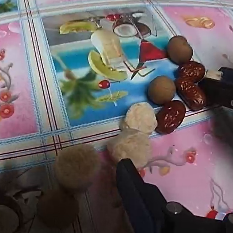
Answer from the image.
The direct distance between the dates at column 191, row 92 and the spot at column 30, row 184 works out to 0.136m.
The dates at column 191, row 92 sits 0.174m from the camera.
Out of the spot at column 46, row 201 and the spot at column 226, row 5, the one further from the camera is the spot at column 226, row 5.
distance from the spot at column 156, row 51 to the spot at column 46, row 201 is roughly 0.163m
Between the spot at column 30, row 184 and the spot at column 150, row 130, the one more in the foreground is the spot at column 30, row 184.
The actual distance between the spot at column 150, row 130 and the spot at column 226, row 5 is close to 0.290m.
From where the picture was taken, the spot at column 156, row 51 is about 0.207m away.
